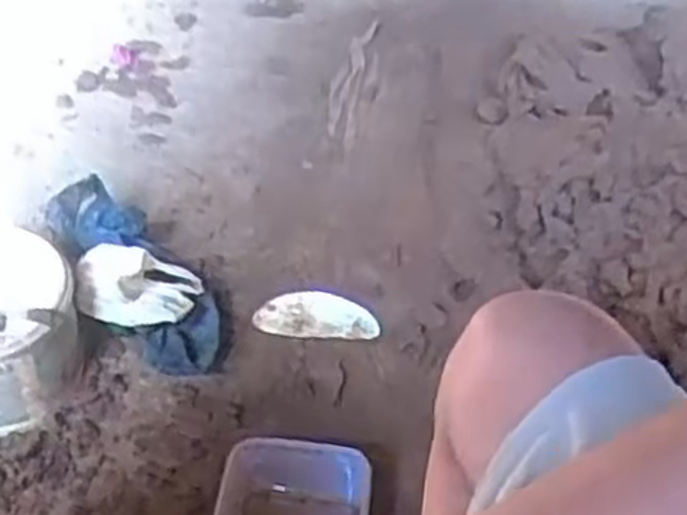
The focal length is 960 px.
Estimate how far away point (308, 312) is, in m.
1.084
